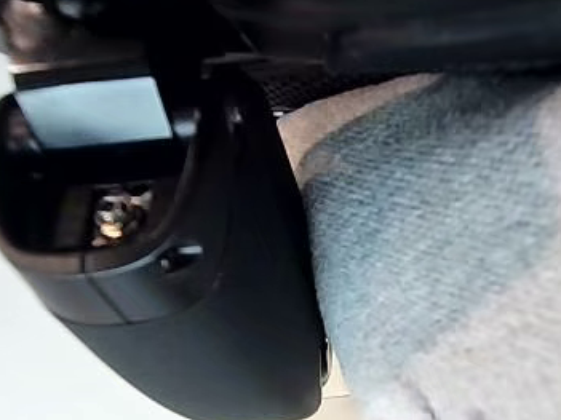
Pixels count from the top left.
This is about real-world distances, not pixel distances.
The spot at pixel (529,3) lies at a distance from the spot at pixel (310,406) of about 7.5 centimetres.
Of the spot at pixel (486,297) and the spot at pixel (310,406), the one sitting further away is the spot at pixel (310,406).
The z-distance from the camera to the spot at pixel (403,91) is 7.1 centimetres.
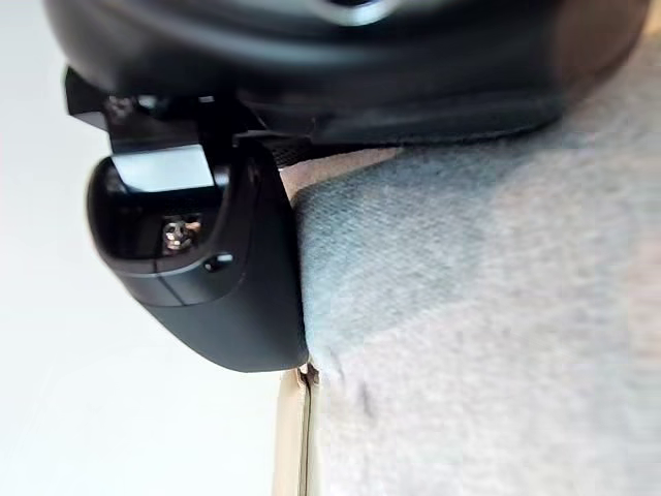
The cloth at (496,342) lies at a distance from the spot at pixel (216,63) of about 5.1 centimetres.
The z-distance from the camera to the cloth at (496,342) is 4.3 centimetres.
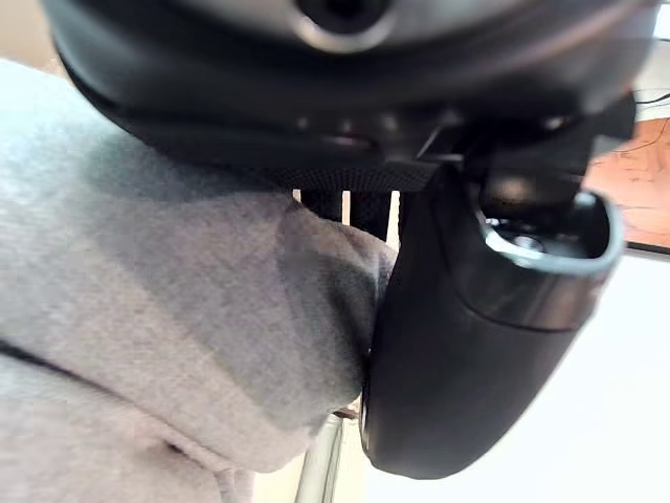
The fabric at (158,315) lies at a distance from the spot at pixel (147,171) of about 2.9 centimetres.
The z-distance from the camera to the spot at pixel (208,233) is 6.3 centimetres.
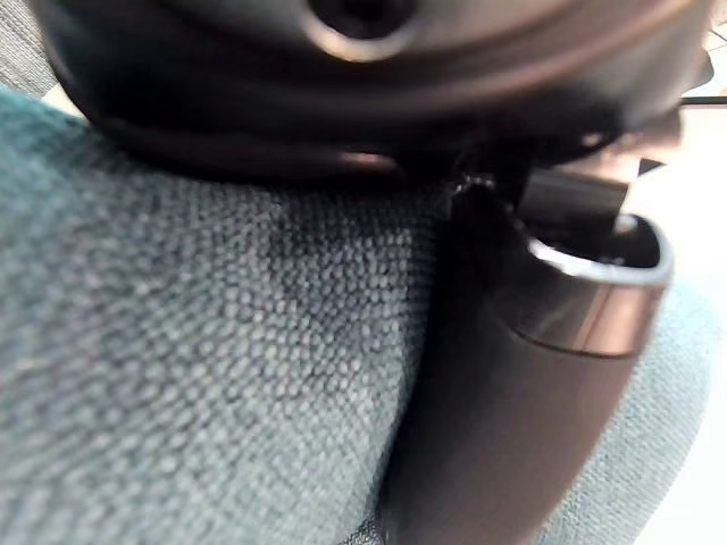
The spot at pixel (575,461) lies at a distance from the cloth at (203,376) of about 6.3 centimetres.
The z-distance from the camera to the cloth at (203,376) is 4.4 centimetres.
